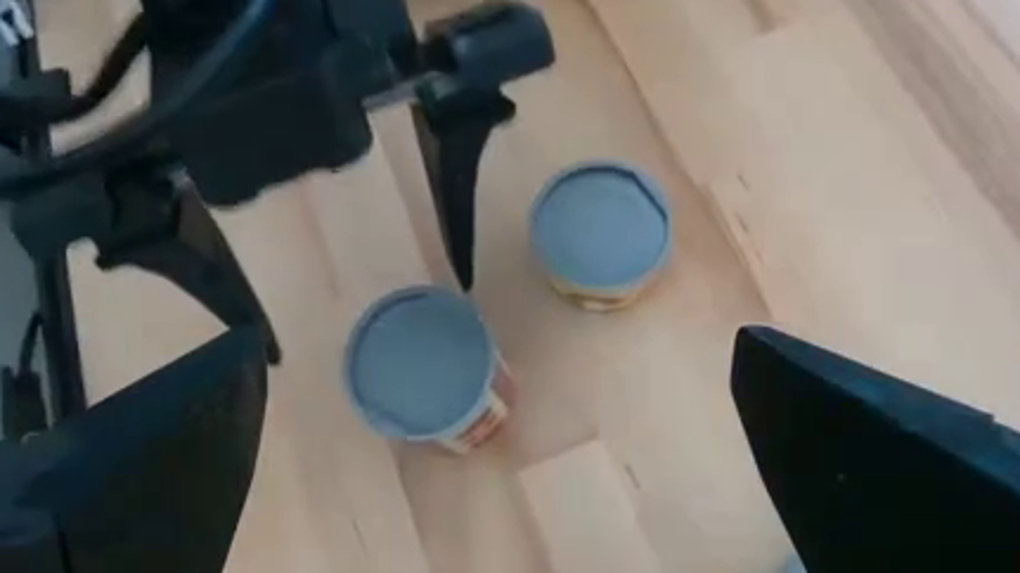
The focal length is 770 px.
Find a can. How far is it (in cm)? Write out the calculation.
Pixel: (431, 387)
Edges: (357, 408), (493, 341)
Apparent span = sqrt((493 - 357)^2 + (408 - 341)^2) = 152 px
True span ≈ 6.2 cm
Distance from the camera = focal length * true span / apparent span = 770 * 6.2 / 152 = 31.4 cm
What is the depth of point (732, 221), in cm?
36.6
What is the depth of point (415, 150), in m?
0.419
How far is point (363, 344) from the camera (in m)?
0.325
